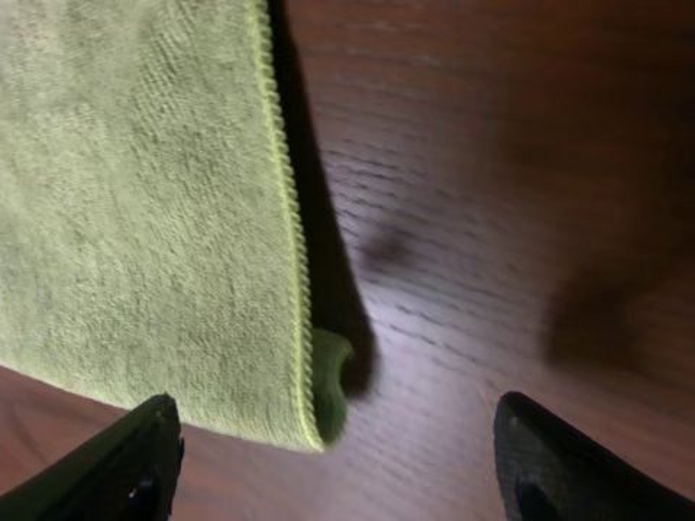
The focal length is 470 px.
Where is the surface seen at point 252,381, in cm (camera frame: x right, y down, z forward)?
(-2.9, 3.7, 14.1)

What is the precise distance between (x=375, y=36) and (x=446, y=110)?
0.071 feet

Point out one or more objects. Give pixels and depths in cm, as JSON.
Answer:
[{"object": "cloth", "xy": [91, 217], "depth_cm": 15.3}]

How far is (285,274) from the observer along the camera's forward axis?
126 mm

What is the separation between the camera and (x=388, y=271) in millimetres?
116

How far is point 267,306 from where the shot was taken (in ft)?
0.434

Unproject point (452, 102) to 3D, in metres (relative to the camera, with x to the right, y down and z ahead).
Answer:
(0.021, -0.033, 0.097)

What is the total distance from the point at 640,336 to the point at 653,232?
22mm

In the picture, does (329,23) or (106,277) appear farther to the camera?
(106,277)

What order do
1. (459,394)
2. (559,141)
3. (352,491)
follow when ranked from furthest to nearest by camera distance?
1. (352,491)
2. (459,394)
3. (559,141)

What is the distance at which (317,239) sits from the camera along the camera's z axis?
0.122 m

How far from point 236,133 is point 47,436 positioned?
0.201 metres

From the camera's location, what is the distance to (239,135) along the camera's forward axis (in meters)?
0.119

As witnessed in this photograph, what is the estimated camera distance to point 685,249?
0.290ft

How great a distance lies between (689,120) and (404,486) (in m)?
0.114

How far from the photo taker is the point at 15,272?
0.603ft

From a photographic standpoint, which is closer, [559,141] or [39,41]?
[559,141]

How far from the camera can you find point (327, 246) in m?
0.121
